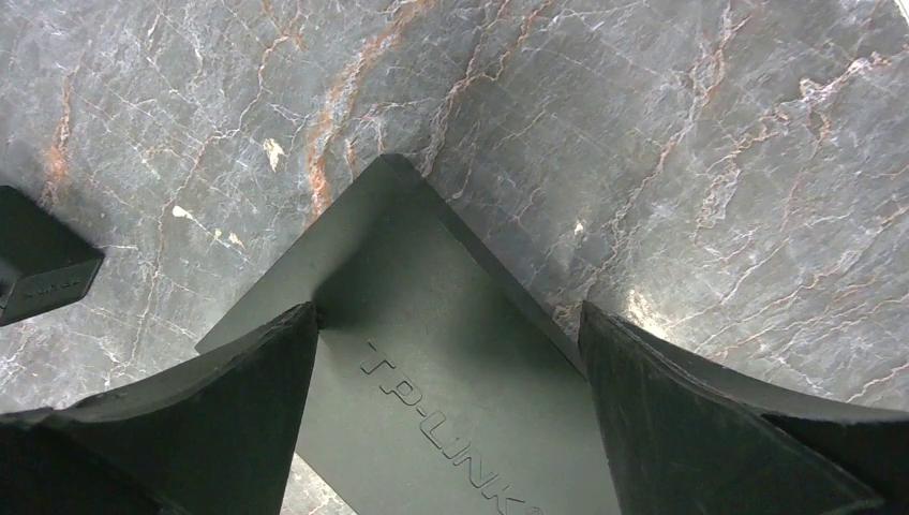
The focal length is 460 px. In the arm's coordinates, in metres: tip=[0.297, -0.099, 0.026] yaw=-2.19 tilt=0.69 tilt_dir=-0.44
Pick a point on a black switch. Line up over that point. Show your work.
Black switch: pixel (48, 260)
Spot straight below the gripper: (448, 312)
Gap right in the picture ≈ -0.152 m
Gap up in the picture ≈ 0.012 m
Picture right, in the arm's axes = (cos(yaw), sin(yaw)) = (cos(-2.19), sin(-2.19)) = (-0.580, -0.814)
Picture up, in the arm's axes = (-sin(yaw), cos(yaw)) = (0.814, -0.580)
Move = gap right · picture right + gap up · picture up = -0.152 · (-0.580, -0.814) + 0.012 · (0.814, -0.580) = (0.098, 0.117) m
New position = tip + move = (0.297, -0.099) + (0.098, 0.117) = (0.395, 0.018) m
Length of the move = √(0.098² + 0.117²) = 0.153 m
Already lined up (within 0.02 m)? 0.153 ≥ 0.02, so no
